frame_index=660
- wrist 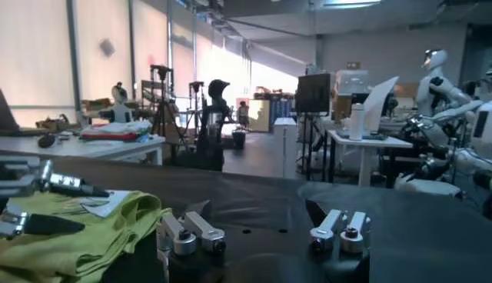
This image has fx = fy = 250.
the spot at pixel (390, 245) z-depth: 38 cm.
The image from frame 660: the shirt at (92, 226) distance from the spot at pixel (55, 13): 442 cm.
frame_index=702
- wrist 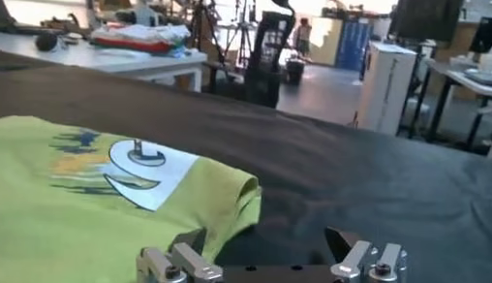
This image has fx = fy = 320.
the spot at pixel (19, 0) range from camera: 319 cm.
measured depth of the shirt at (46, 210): 21 cm.
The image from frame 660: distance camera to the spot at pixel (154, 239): 38 cm.
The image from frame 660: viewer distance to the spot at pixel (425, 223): 45 cm.
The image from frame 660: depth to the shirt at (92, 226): 35 cm.
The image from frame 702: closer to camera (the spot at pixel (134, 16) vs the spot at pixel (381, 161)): The spot at pixel (381, 161).
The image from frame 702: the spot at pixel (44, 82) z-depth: 61 cm.
